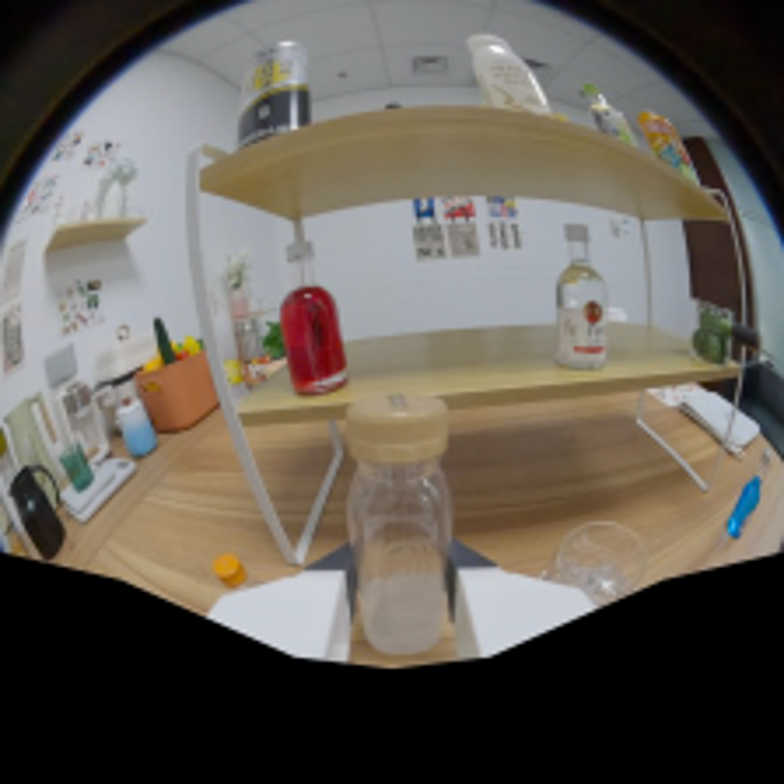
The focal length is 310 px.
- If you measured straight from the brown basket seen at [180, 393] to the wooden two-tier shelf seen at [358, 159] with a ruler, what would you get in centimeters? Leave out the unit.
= 59.2
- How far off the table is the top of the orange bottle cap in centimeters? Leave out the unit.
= 9.7
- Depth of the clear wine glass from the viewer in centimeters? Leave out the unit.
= 14.0
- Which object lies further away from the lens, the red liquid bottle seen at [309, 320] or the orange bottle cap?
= red liquid bottle
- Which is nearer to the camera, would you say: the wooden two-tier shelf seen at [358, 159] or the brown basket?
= wooden two-tier shelf
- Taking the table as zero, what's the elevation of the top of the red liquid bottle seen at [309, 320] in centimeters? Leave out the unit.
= 24.9
